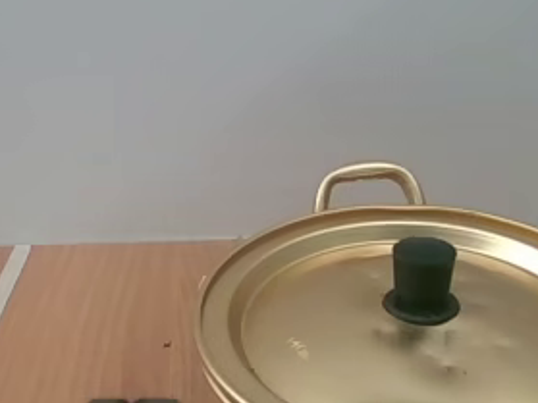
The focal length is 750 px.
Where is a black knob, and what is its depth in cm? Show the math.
Location: (423, 276)
Endpoints: (421, 238), (421, 324)
Span in the image = 324 - 238 = 86 px
True span ≈ 3.1 cm
Depth = focal length · true span / span in the image = 750 · 3.1 / 86 = 27.0 cm
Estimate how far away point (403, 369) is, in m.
0.251
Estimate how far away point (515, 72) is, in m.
0.438
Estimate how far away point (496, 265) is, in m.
0.314
